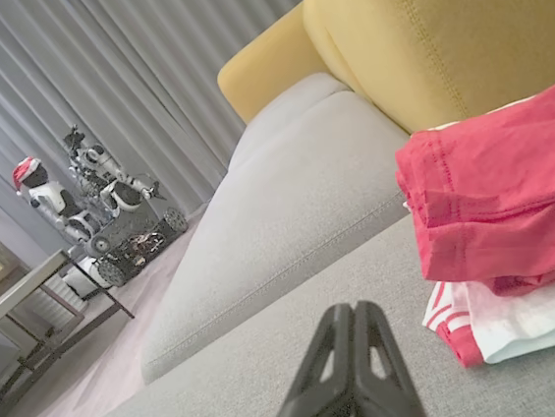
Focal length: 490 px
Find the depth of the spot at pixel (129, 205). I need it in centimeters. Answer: 363.5 cm from the camera.
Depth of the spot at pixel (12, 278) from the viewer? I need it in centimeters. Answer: I'd estimate 328.0 cm.
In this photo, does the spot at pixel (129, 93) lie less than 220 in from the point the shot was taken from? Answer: yes
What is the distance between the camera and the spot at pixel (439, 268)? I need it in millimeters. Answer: Roughly 229 mm from the viewpoint.
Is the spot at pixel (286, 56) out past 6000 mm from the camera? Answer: no
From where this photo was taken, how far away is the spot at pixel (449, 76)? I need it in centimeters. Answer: The spot at pixel (449, 76) sits about 54.6 cm away.
